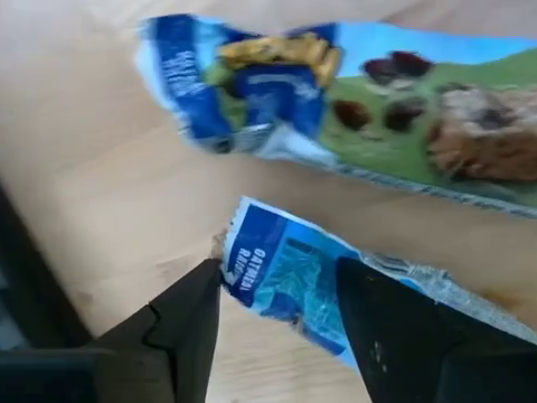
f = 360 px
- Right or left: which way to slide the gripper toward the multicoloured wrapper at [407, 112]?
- right
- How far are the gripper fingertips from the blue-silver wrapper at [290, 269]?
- 0.9 centimeters
